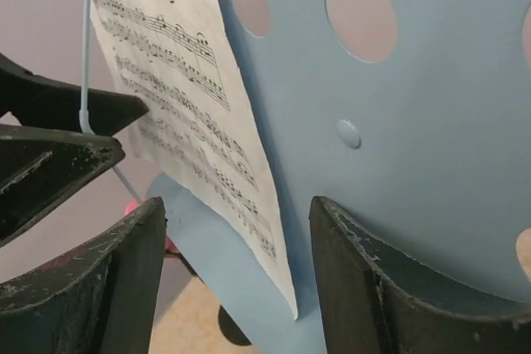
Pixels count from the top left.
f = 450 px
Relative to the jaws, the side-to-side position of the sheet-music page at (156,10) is 1.4 inches left.
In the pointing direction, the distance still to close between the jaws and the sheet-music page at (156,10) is 3.4 inches.
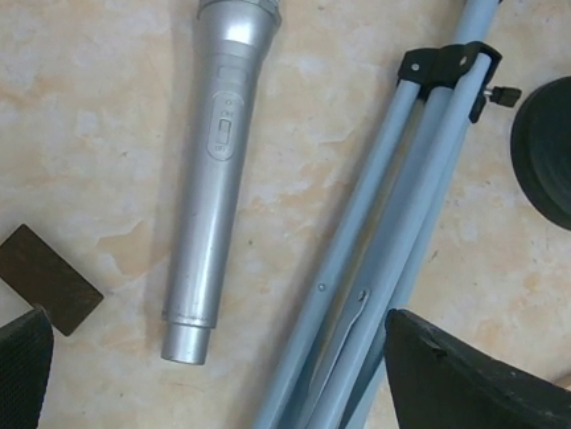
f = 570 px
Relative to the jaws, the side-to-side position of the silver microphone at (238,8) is 0.4 inches right.
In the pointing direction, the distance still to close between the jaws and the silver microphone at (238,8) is 8.8 inches.
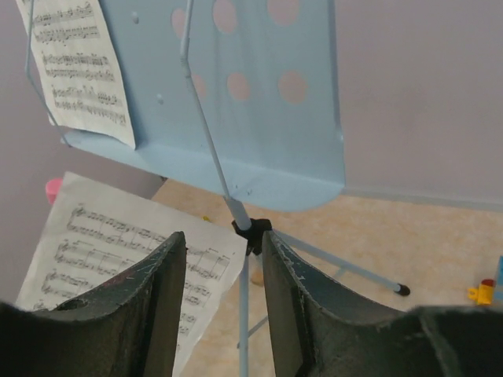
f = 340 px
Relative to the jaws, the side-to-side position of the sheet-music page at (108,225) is 4.7 inches left.
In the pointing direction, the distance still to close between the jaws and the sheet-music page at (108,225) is 4.4 inches.
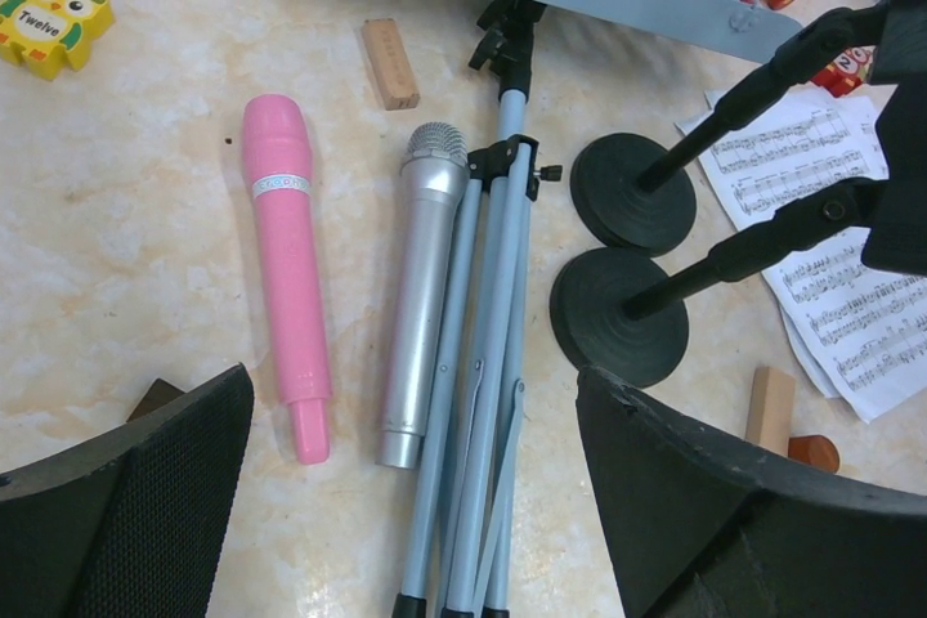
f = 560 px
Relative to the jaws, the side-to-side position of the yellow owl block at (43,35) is 9.6 inches left.
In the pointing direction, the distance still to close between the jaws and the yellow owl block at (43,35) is 11.2 inches.
